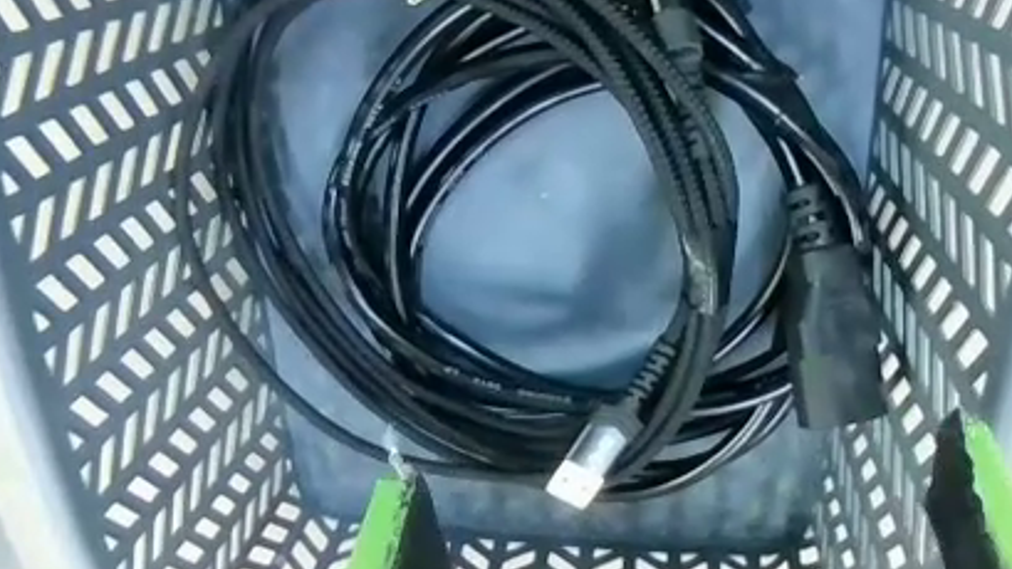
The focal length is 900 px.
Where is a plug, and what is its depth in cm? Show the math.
Location: (827, 305)
Opposite edges: (808, 187), (845, 421)
Apparent size = √((845 − 808)² + (421 − 187)²) = 237 px
Physical size ≈ 5.9 cm
Depth = focal length × physical size ÷ apparent size = 900 × 5.9 ÷ 237 = 22.4 cm
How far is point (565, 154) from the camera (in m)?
0.274
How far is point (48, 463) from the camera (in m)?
0.199
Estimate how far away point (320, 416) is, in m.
0.308
